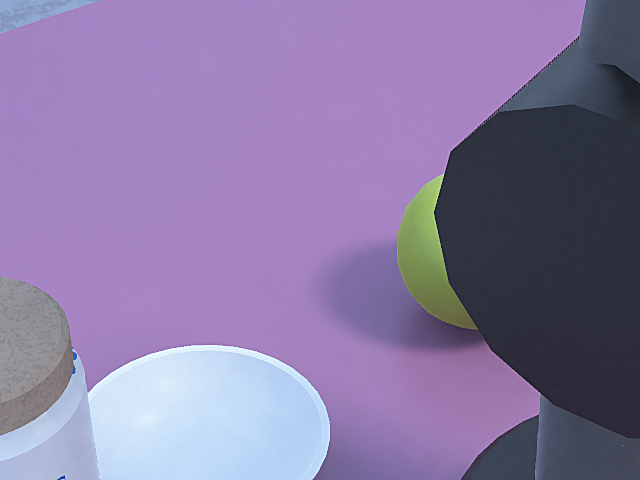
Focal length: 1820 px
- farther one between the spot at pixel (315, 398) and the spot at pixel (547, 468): the spot at pixel (315, 398)
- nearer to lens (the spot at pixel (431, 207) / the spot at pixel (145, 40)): the spot at pixel (431, 207)
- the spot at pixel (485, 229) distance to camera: 47.2 cm
